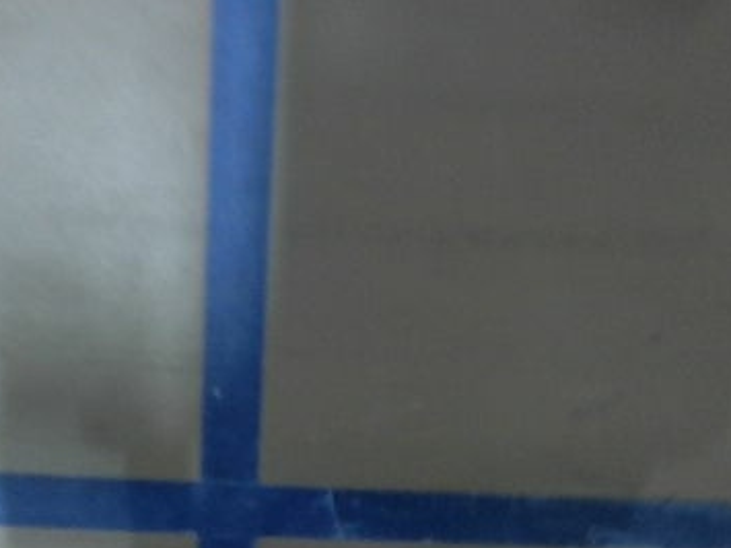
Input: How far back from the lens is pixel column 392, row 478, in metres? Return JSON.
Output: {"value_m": 0.165}
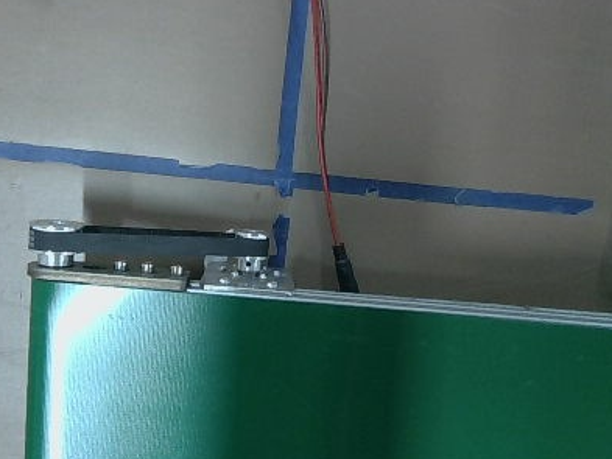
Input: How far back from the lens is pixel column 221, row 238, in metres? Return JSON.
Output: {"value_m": 0.384}
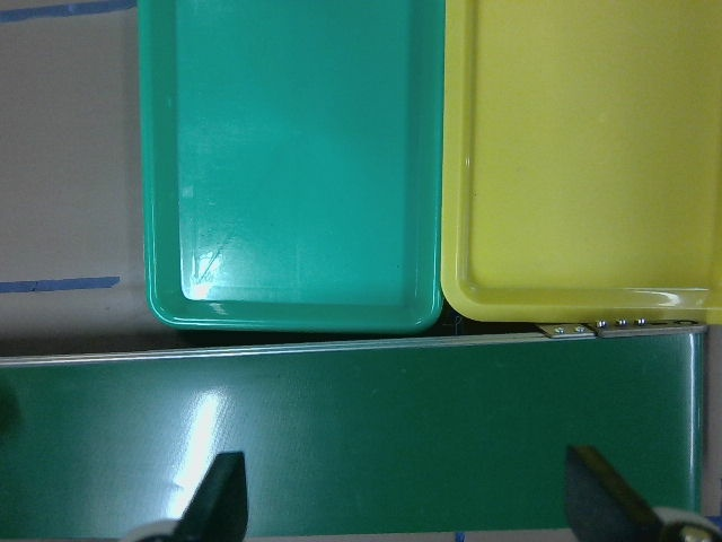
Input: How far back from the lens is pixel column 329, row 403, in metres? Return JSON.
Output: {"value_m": 0.405}
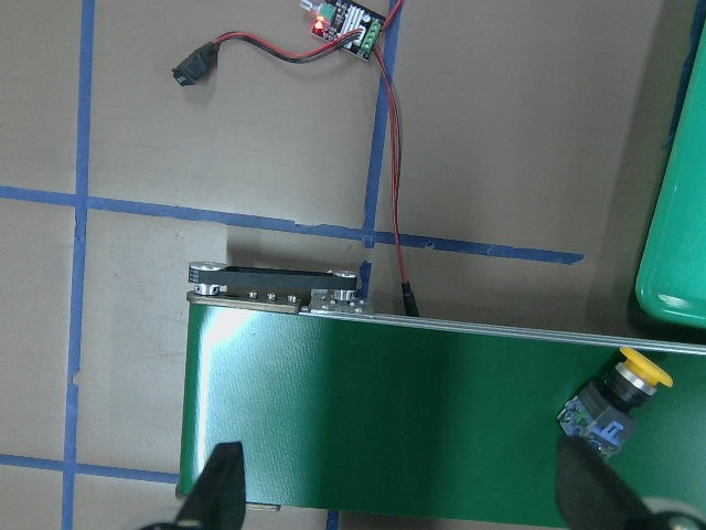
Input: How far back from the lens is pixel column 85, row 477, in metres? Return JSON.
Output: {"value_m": 0.457}
